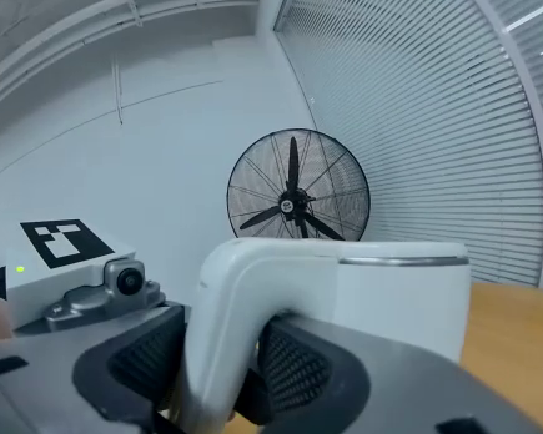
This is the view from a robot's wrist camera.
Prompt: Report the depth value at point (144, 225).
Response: Roughly 44.6 inches from the viewpoint.

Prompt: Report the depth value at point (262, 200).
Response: Roughly 41.4 inches from the viewpoint.

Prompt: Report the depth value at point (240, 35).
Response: Roughly 52.2 inches from the viewpoint.

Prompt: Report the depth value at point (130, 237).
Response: Roughly 43.4 inches from the viewpoint.

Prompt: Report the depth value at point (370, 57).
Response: Roughly 26.5 inches from the viewpoint.

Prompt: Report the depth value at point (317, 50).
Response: Roughly 36.1 inches from the viewpoint.

